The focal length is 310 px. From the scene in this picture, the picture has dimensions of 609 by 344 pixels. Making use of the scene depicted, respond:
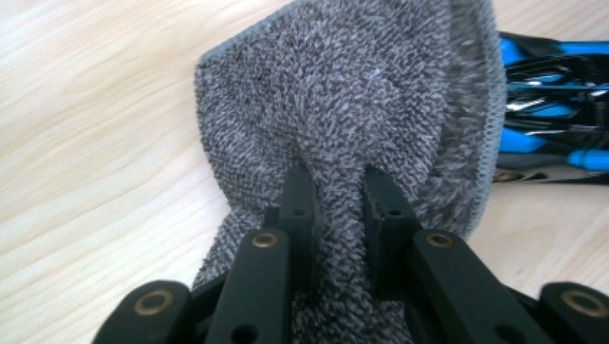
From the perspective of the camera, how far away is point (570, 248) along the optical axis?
0.475ft

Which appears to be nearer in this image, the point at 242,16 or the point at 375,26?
the point at 375,26

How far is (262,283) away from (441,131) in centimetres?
7.2

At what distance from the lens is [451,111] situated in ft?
0.32

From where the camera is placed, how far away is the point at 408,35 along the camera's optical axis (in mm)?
101

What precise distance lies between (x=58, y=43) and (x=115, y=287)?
130 millimetres

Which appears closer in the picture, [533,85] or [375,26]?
[375,26]

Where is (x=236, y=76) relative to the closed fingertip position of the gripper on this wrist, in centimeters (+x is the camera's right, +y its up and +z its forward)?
(-3.5, 4.3, 0.1)

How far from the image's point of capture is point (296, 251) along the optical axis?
0.07 meters

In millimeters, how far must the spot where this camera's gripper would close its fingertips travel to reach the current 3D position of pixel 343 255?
34

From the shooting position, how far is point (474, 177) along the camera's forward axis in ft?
0.30

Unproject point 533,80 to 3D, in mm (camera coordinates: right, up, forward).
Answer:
(99, 39, 133)

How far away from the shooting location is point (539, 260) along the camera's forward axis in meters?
0.14

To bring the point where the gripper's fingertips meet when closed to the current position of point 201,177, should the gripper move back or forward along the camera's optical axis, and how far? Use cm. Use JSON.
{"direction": "forward", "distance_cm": 3.5}

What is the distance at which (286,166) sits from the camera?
0.324ft

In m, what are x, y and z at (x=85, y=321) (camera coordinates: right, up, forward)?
(-0.094, -0.064, 0.132)

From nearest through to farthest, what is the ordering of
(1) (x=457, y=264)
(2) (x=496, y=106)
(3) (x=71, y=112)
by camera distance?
(1) (x=457, y=264) → (2) (x=496, y=106) → (3) (x=71, y=112)

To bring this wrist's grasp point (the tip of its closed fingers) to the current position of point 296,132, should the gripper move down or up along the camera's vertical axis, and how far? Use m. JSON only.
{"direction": "up", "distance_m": 0.020}

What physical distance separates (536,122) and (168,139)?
166 millimetres

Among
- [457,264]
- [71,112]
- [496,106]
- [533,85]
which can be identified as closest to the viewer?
[457,264]

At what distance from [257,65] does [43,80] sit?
0.410ft

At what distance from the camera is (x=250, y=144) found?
0.340 ft

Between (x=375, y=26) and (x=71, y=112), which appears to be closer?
(x=375, y=26)

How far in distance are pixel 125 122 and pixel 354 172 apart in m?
0.12

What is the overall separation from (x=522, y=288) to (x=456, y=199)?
8.5 cm

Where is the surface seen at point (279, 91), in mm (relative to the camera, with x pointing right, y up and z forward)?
(-8, 27, 104)

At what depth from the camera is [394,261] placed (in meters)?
0.07
